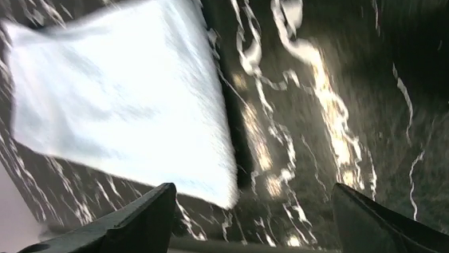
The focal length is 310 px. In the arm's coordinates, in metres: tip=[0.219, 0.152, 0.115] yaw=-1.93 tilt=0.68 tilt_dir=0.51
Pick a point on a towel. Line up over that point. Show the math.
Towel: at (118, 96)
Where the gripper would land: (331, 122)
Error right in the picture ~ -0.219 m
Error up in the picture ~ -0.005 m, after correcting for the viewing angle (in raw pixels, the point is above the landing spot)
Picture right, in the arm's axes = (cos(yaw), sin(yaw)) = (cos(-1.93), sin(-1.93)) = (-0.352, -0.936)
Picture up, in the arm's axes = (-sin(yaw), cos(yaw)) = (0.936, -0.352)
Move = error right * picture right + error up * picture up = -0.219 * (-0.352, -0.936) + (-0.005) * (0.936, -0.352) = (0.072, 0.207) m
Goal = tip + move = (0.219, 0.152) + (0.072, 0.207) = (0.291, 0.359) m
Distance to move = sqrt(0.072**2 + 0.207**2) = 0.219 m
Already lined up (within 0.02 m)? 0.219 >= 0.02, so no
